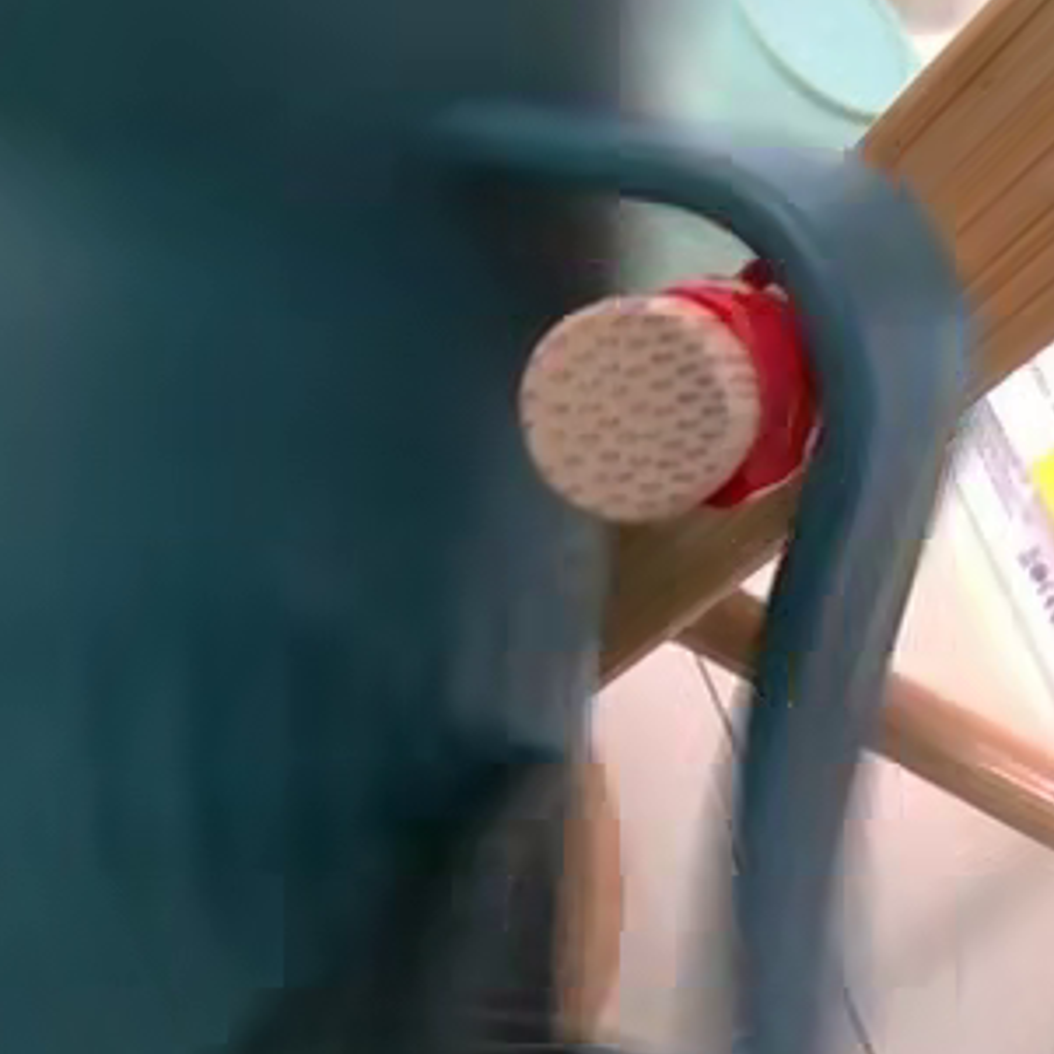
Question: Give me the width of the object at column 740, row 386, please. No need to be exact.
Answer: 12 millimetres

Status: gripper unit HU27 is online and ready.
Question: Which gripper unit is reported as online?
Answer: The gripper unit reported as online is HU27.

Question: distance camera the object at column 740, row 386
No need to be exact.
Answer: 76 millimetres

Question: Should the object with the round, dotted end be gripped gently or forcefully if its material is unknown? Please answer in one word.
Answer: Gently

Question: From end to end, how long is the object at column 740, row 386? No need to be exact.
Answer: 17 millimetres

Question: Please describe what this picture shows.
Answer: A blurred dark teal object with a curved, handle-like loop fills much of the view, and behind it are a round, pale, dotted end with red material, pieces of wood and a light floor.

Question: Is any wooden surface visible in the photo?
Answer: Yes, it is.

